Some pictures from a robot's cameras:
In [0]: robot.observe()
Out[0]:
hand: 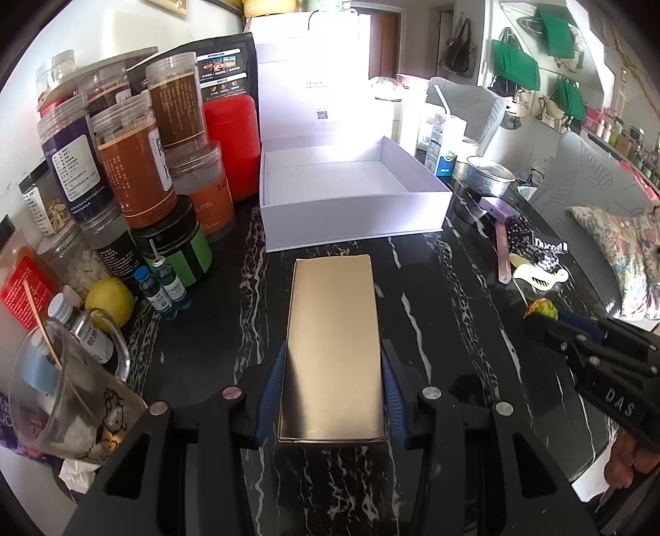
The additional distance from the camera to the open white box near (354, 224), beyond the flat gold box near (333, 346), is 16 cm.
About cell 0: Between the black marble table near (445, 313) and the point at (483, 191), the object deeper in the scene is the point at (483, 191).
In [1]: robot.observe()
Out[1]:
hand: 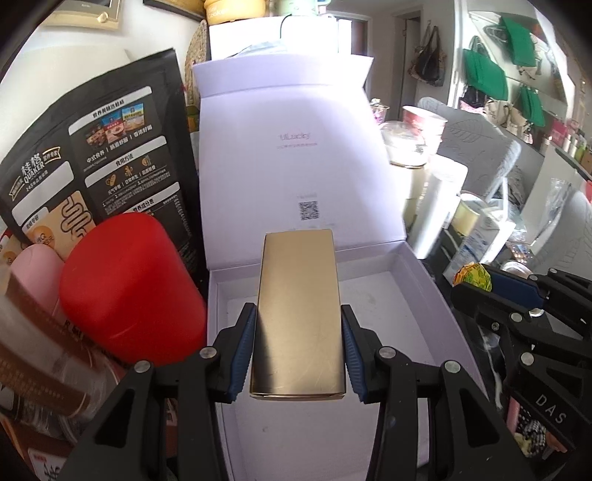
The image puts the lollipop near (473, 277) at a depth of 10 cm.
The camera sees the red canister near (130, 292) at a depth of 10 cm.
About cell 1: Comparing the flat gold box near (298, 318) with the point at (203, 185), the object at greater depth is the point at (203, 185).
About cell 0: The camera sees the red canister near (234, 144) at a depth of 28 cm.
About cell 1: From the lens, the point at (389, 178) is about 25 cm away.
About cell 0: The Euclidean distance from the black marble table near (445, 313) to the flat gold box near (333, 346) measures 16 cm.
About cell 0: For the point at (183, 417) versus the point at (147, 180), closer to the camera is the point at (183, 417).
